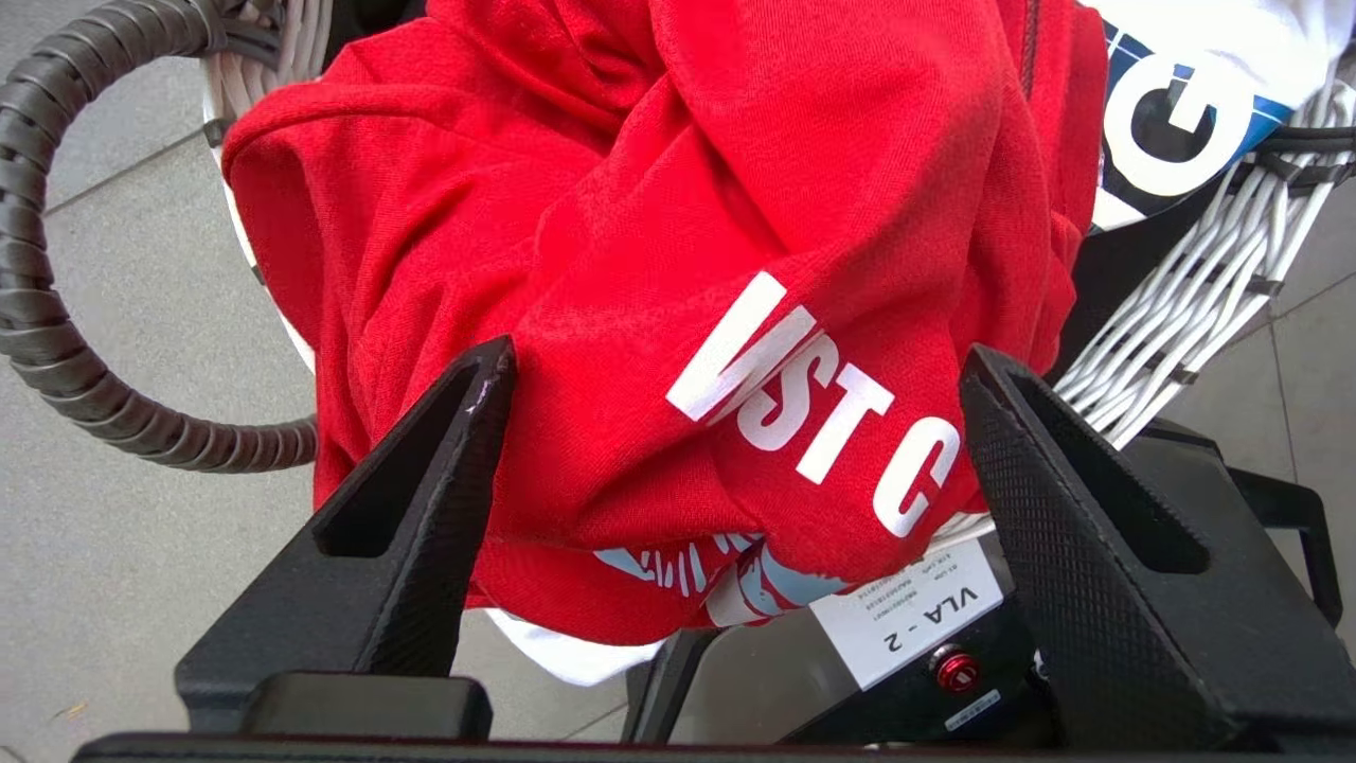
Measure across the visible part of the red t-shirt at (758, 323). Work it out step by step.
True size ~ 20.7 cm
Endpoints: (289, 323), (1064, 323)
Size in the image = 1064 - 289 = 775 px
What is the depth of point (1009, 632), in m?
0.418
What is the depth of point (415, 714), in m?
0.056
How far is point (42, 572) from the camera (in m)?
0.526
